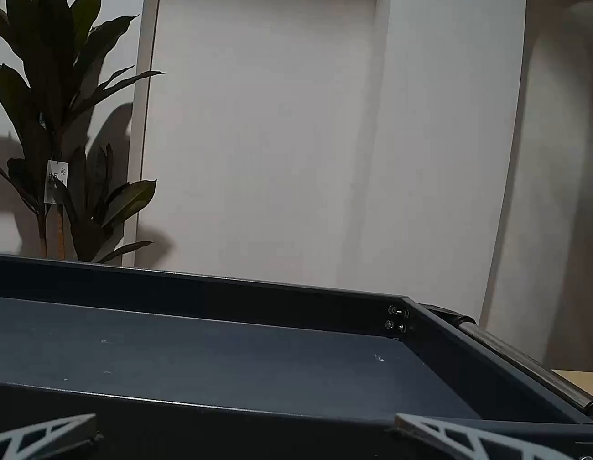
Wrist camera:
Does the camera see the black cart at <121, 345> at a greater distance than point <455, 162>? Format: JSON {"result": false}
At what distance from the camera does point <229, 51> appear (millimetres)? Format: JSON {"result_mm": 1646}
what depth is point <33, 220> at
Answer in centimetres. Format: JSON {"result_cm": 141.6}
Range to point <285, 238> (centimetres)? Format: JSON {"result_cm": 171.4}
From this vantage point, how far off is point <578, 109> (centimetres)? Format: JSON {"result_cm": 183.0}
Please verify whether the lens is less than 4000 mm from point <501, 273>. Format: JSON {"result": true}
